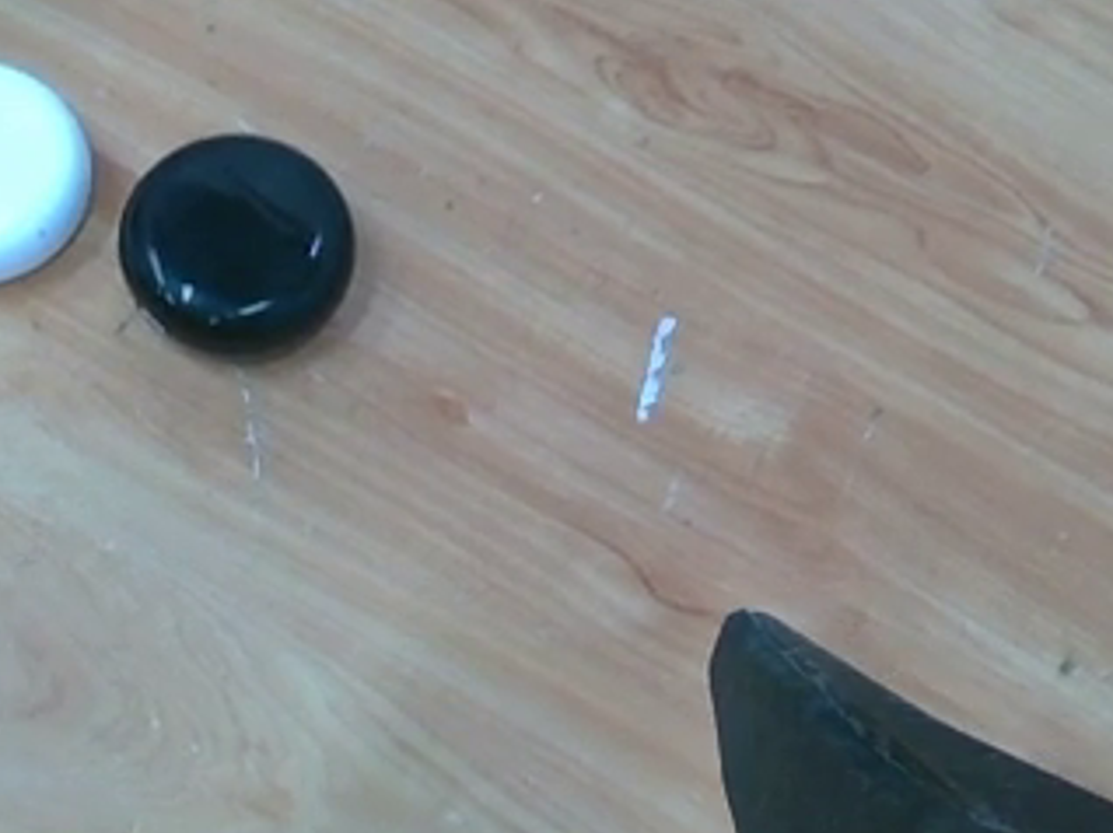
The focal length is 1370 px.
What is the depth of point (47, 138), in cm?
28.2
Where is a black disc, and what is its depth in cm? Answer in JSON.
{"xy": [239, 243], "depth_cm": 27.8}
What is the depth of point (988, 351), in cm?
31.1
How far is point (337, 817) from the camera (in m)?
0.262
